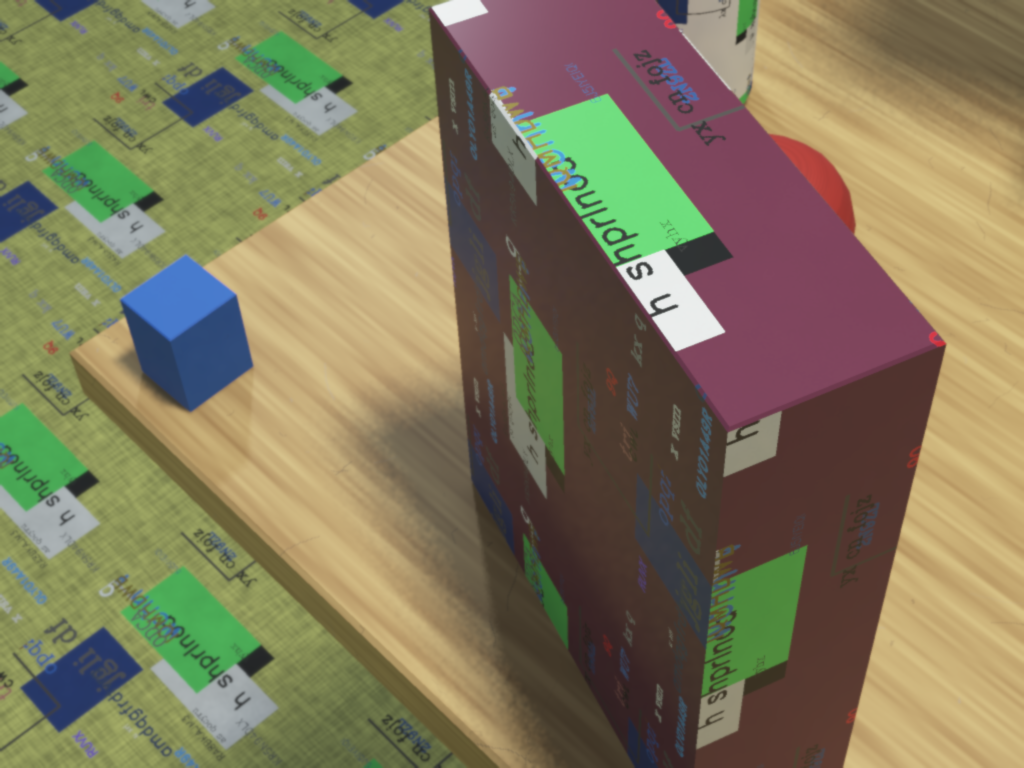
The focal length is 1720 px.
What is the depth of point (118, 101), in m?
2.114
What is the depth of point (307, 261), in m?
0.724
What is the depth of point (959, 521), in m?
0.629
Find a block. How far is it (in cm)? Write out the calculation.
Location: (188, 332)
Opposite edges: (152, 277), (225, 385)
Size in the image = sqrt((225 - 152)^2 + (385 - 277)^2) = 130 px
Actual size: about 5.2 cm
Depth = focal length * actual size / size in the image = 1720 * 5.2 / 130 = 68.8 cm
